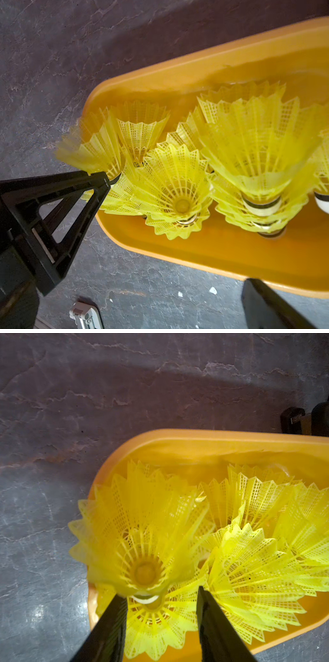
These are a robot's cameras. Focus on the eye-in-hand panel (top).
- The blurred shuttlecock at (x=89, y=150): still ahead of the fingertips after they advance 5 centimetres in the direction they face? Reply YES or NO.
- YES
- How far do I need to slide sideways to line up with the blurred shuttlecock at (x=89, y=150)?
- left by 4.9 centimetres
